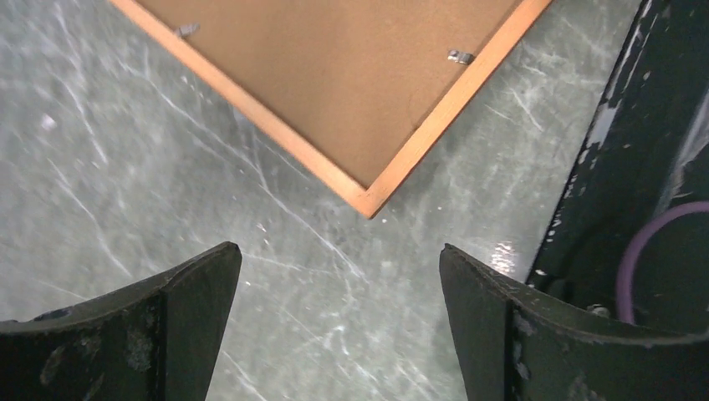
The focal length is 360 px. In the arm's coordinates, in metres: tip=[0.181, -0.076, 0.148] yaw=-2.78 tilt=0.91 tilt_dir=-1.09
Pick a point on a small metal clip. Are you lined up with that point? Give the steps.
Small metal clip: pixel (459, 56)
Spot straight below the gripper: (373, 227)
Error right in the picture ≈ 0.064 m
Error up in the picture ≈ 0.126 m
Picture right, in the arm's axes = (cos(yaw), sin(yaw)) = (cos(-2.78), sin(-2.78)) = (-0.935, -0.354)
Picture up, in the arm's axes = (-sin(yaw), cos(yaw)) = (0.354, -0.935)
Move = error right * picture right + error up * picture up = 0.064 * (-0.935, -0.354) + 0.126 * (0.354, -0.935) = (-0.015, -0.140) m
Goal = tip + move = (0.181, -0.076) + (-0.015, -0.140) = (0.166, -0.216) m
Length of the move = sqrt((-0.015)^2 + (-0.140)^2) = 0.141 m
Lined up (within 0.02 m)? 0.141 >= 0.02, so no
